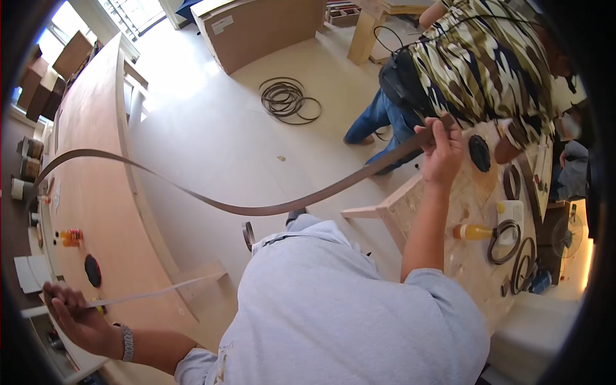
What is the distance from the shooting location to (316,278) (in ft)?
0.89

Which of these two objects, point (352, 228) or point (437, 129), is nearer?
point (437, 129)

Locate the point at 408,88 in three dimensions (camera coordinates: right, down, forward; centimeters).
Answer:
(34.1, -33.8, 49.6)

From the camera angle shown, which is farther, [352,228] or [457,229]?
[352,228]

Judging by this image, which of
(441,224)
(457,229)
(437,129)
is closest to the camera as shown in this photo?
(437,129)

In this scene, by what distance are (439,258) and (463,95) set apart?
0.45 m

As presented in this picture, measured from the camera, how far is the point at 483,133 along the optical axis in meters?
0.63

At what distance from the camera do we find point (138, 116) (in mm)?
1516

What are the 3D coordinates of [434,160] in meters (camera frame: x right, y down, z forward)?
(0.225, -0.056, 0.275)

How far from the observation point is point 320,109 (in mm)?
1438

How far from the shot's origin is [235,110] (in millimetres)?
1390

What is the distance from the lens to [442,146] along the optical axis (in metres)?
0.26

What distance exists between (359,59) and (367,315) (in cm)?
195.8

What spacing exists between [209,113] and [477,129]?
1817mm

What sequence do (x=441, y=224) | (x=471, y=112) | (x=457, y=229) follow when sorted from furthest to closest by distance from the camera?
(x=457, y=229) > (x=471, y=112) > (x=441, y=224)

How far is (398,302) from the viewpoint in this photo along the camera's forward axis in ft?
0.63

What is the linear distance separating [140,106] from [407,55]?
8.063 ft

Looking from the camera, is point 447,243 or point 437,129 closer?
point 437,129

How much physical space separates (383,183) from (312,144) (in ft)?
1.93

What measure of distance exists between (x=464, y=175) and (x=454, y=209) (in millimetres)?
154

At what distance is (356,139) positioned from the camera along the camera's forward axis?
123.1cm

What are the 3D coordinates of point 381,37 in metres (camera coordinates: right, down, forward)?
(0.704, -1.375, 1.220)

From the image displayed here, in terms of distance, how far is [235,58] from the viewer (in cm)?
129.6
